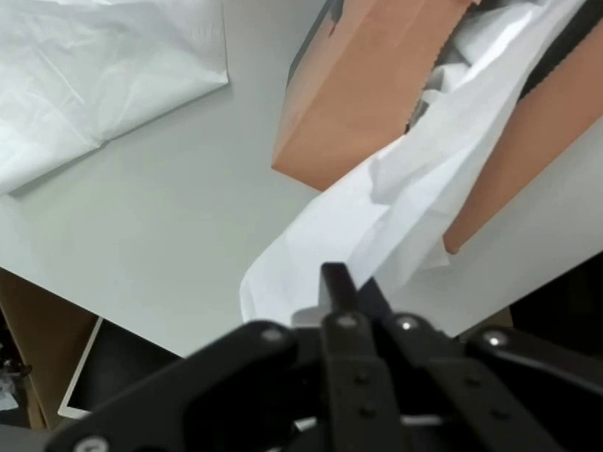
less depth (the sheet at (87, 78) vs the tissue at (423, 179)):
The tissue.
the spot at pixel (231, 134) z distance from camera:
0.407 m.
farther from camera (the box at (357, 99) vs the spot at pixel (76, 260)):
The spot at pixel (76, 260).
the spot at pixel (489, 231) depth estimate:
0.452 m.
distance from camera to the spot at pixel (505, 99):
0.183 m.
the spot at pixel (335, 93) depth value:
0.244 m.
